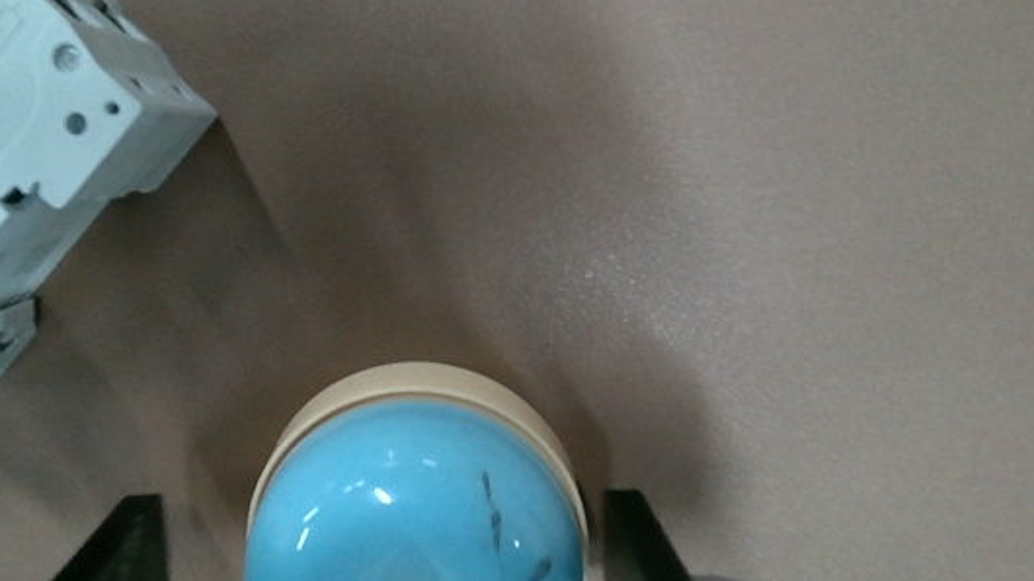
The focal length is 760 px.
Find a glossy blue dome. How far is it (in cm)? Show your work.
Location: (404, 496)
Endpoints: (248, 547), (580, 547)
Size in the image = 580 - 248 = 332 px
Actual size ≈ 5.4 cm
Distance from the camera = focal length × actual size / size in the image = 760 × 5.4 / 332 = 12.4 cm
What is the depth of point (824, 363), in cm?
14.3
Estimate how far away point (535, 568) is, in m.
0.115
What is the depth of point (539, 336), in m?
0.144
